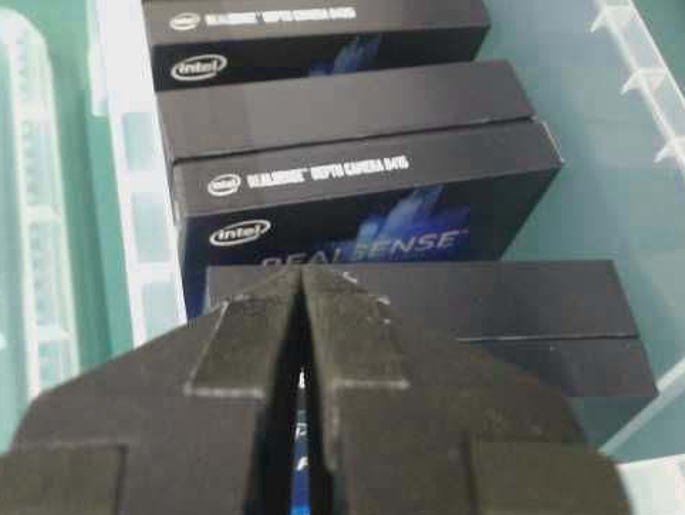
Q1. Depth to the point at 267,108, please.
A. 8.0 cm B. 20.7 cm C. 33.3 cm D. 12.9 cm
A1. C.

Q2. Quick one: the point at 530,13 or the point at 166,440, which is farther out from the camera?
A. the point at 166,440 B. the point at 530,13
A2. B.

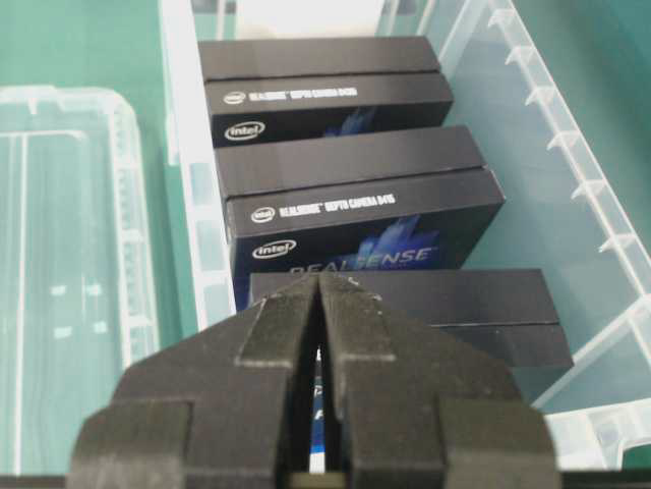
Q3. Depth to the point at 488,437, please.
A. 5.0 cm B. 7.2 cm C. 3.4 cm D. 10.4 cm
A3. B.

Q4. Quick one: the point at 205,19 or the point at 574,191, which is farther out from the camera?
A. the point at 205,19 B. the point at 574,191
A4. A.

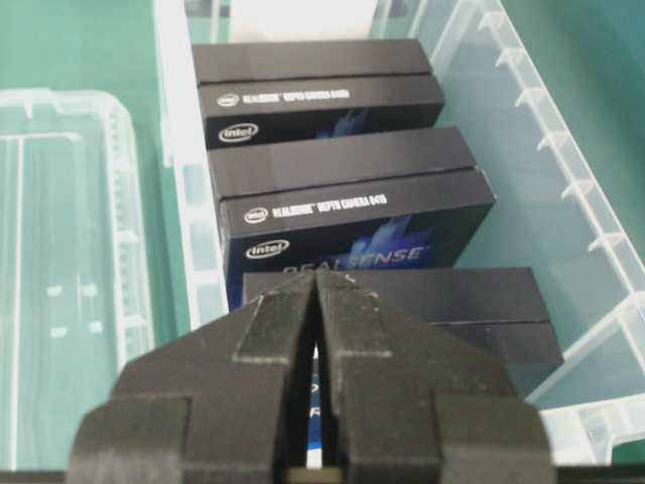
Q5. Depth to the point at 15,83, please.
A. 99.1 cm B. 70.6 cm C. 50.3 cm D. 35.8 cm
A5. C.

Q6. Quick one: the point at 321,46 or the point at 482,316, which is farther out from the camera?
A. the point at 482,316 B. the point at 321,46
A6. B.

